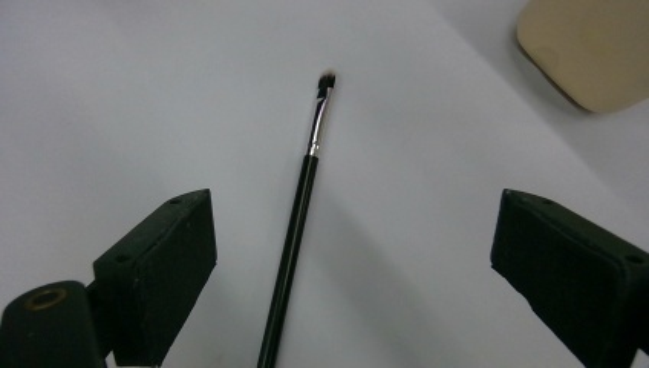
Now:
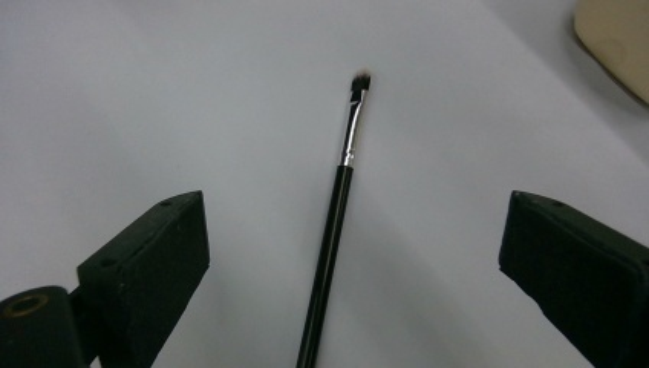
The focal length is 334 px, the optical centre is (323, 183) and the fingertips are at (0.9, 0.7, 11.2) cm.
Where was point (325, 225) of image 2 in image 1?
[291, 211]
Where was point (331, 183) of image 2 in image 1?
[297, 171]
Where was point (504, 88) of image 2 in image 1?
[457, 89]
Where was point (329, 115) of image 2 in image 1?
[297, 112]
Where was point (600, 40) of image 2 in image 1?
[538, 48]
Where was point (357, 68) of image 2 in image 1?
[323, 68]
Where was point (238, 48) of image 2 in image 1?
[213, 48]
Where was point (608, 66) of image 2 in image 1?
[546, 71]
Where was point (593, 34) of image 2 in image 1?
[531, 42]
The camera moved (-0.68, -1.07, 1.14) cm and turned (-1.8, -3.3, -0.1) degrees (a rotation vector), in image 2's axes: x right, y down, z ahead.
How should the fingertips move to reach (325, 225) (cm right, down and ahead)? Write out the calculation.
Match in image 1: (291, 211)
Lens distortion: small
With the camera's turn undone = (291, 211) rotated by (1.8, 3.3, 0.1) degrees = (310, 200)
Parallax in y = 200 - 225 = -25 px
Pixels from centre = 200 - 183 = 17 px
Depth = (focal length * move down - pixels from centre * move ahead) / parallax = (334 * (-1.07) - 17 * 1.14) / (-25) = (-357.38 - 19.38) / (-25) = -376.76 / (-25) = 15.1 cm
Right of the camera = (x - centre x) * depth / focal length = (325 - 323) * 15.1 / 334 = 0.1 cm
Down from the camera = (y - centre y) * depth / focal length = (225 - 183) * 15.1 / 334 = 1.9 cm
From the fingertips = (right, down, depth) - fingertips = (0.1, 1.9, 15.1) - (0.9, 0.7, 11.2) = (-0.8, 1.2, 3.9) cm
Between the fingers? no
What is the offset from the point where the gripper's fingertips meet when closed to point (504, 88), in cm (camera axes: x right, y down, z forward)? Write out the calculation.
Match in image 1: (457, 89)
Lens distortion: small
With the camera's turn undone = (457, 89) rotated by (1.8, 3.3, 0.1) degrees = (481, 75)
Parallax in x = 481 - 504 = -23 px
Pixels from centre = 481 - 323 = 158 px
Depth = (focal length * move right - pixels from centre * move ahead) / parallax = (334 * (-0.68) - 158 * 1.14) / (-23) = (-227.12 - 180.12) / (-23) = -407.24 / (-23) = 17.7 cm
Right of the camera = (x - centre x) * depth / focal length = (504 - 323) * 17.7 / 334 = 9.6 cm
Down from the camera = (y - centre y) * depth / focal length = (88 - 183) * 17.7 / 334 = -5.0 cm
From the fingertips = (right, down, depth) - fingertips = (9.6, -5.0, 17.7) - (0.9, 0.7, 11.2) = (8.7, -5.7, 6.5) cm
Between the fingers? no
